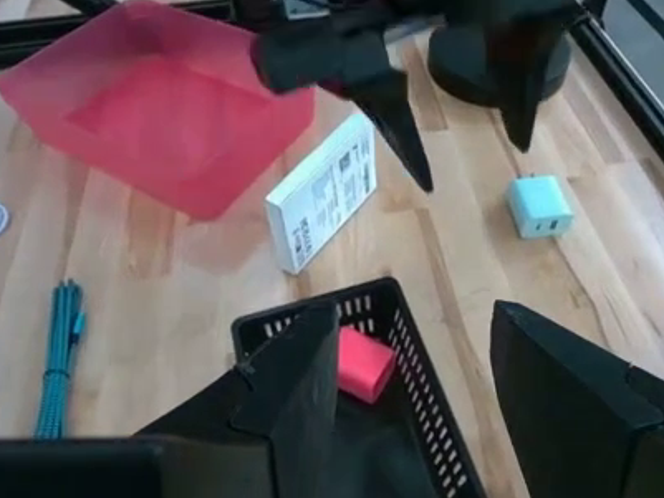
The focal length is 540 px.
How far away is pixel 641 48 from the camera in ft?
6.764

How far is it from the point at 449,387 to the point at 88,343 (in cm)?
27.1

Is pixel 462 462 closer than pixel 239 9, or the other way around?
pixel 462 462

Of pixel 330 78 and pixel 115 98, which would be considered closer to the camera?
pixel 330 78

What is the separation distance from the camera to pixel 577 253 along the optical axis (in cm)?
43.2

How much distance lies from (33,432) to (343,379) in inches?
8.36

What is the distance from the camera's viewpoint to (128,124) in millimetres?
576

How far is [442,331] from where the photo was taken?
1.317ft

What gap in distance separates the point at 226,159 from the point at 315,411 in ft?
1.300

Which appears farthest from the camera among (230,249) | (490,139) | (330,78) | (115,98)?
(115,98)

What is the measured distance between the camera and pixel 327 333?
0.090 metres

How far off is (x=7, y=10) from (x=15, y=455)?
0.868 metres

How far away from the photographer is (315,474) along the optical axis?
80 mm

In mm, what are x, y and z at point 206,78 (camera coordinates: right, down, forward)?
(-141, -192, 614)

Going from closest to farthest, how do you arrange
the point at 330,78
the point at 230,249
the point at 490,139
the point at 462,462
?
the point at 330,78, the point at 462,462, the point at 230,249, the point at 490,139

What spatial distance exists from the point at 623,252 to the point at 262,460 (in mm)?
448

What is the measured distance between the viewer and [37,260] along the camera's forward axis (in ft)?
1.552

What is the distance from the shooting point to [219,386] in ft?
0.235

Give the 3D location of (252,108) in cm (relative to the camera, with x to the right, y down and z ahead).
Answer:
(-8.3, -15.0, 57.7)

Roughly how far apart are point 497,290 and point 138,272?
0.961 feet

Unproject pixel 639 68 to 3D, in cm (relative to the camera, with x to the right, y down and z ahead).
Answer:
(119.8, -70.2, 198.3)

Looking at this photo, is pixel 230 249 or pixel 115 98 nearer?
pixel 230 249

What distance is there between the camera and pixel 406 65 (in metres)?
0.604
